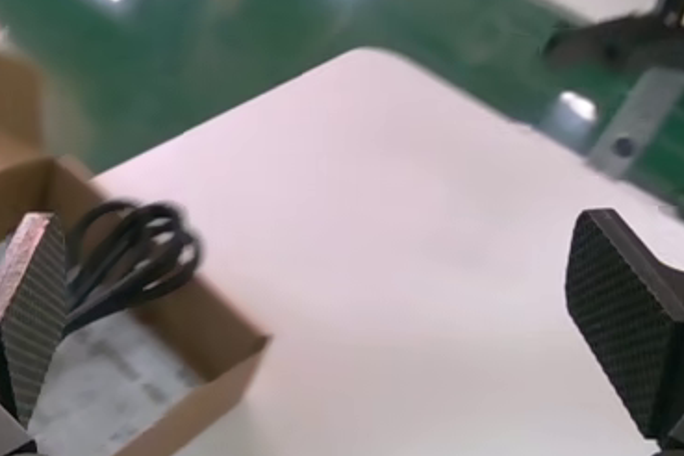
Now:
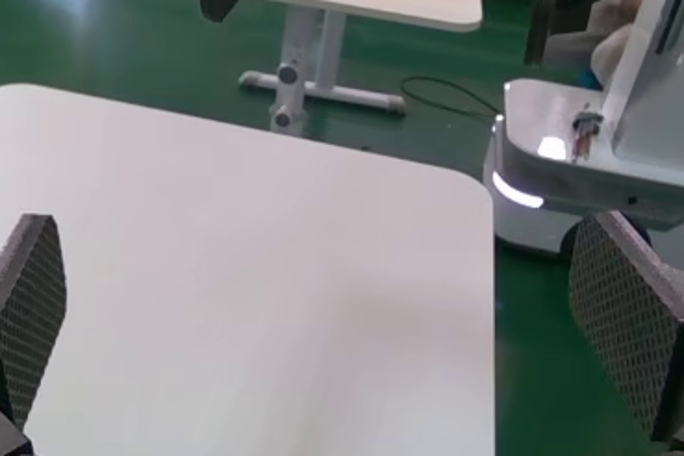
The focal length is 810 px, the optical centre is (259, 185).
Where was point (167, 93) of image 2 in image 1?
hidden
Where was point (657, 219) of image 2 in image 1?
out of view
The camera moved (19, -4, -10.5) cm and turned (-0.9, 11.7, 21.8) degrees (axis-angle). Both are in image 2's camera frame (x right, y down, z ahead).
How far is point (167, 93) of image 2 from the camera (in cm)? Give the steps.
Match in image 1: hidden, so can't triangulate
Depth ≈ 270.9 cm
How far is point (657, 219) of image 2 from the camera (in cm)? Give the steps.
Match in image 1: out of view, so can't triangulate
Depth ≈ 191.9 cm
